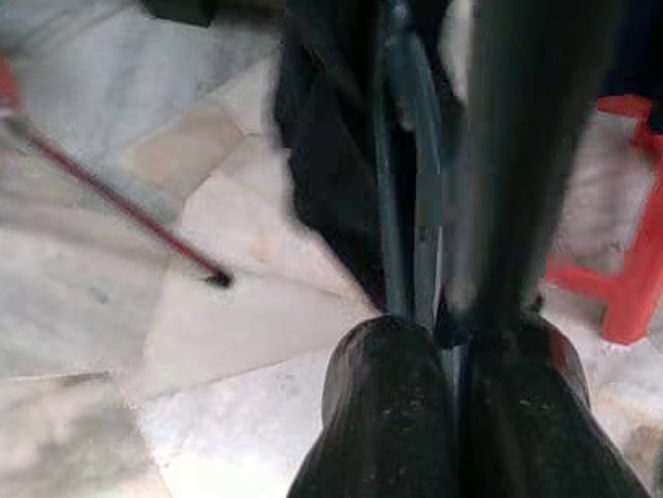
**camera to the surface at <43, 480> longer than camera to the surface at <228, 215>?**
No.

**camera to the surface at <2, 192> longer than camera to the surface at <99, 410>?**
Yes.

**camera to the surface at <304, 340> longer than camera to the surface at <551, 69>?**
Yes.

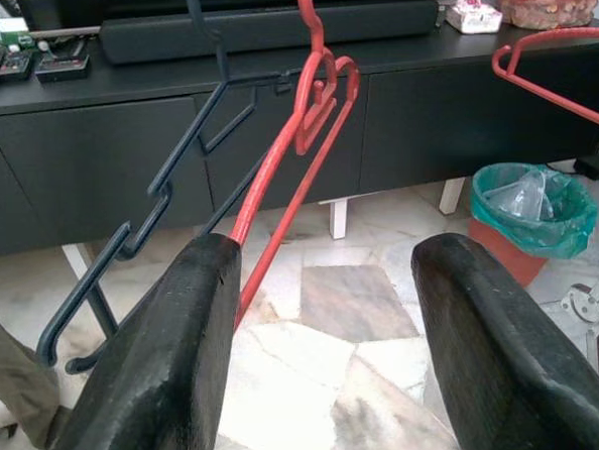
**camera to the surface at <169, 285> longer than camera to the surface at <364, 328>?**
No.

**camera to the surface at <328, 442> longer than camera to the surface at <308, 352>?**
No.

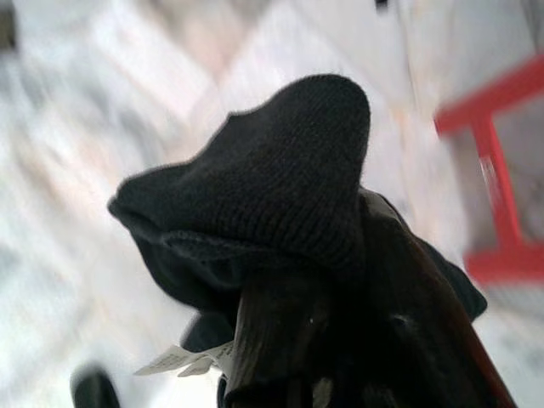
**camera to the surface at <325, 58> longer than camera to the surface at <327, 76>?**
Yes.

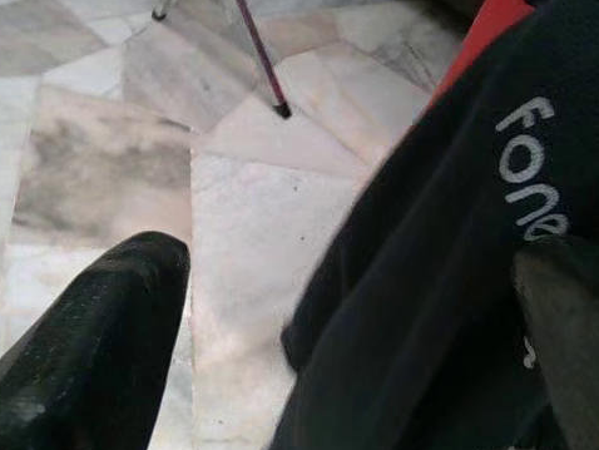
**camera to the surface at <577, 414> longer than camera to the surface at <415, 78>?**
No.

